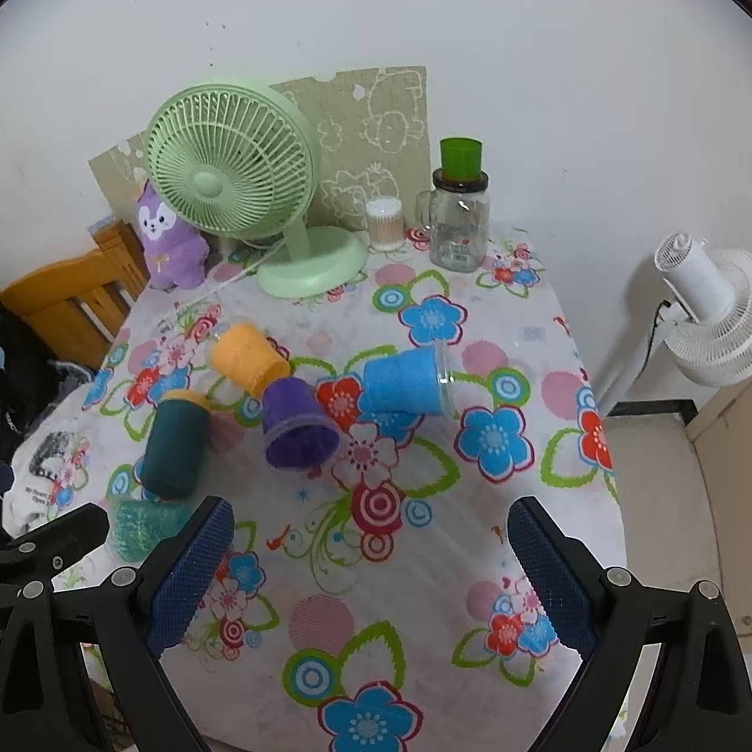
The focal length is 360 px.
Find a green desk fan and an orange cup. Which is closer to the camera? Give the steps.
Green desk fan: at (238, 188), depth ~ 30.6 cm
Orange cup: at (250, 359), depth ~ 36.6 cm
Compare the depths: 30.6 < 36.6
Answer: green desk fan
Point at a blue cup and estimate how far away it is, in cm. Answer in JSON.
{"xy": [405, 382], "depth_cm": 32.5}
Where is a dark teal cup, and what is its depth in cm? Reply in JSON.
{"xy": [176, 447], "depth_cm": 32.7}
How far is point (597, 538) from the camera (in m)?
0.269
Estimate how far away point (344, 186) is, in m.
0.511
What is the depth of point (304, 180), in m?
0.321
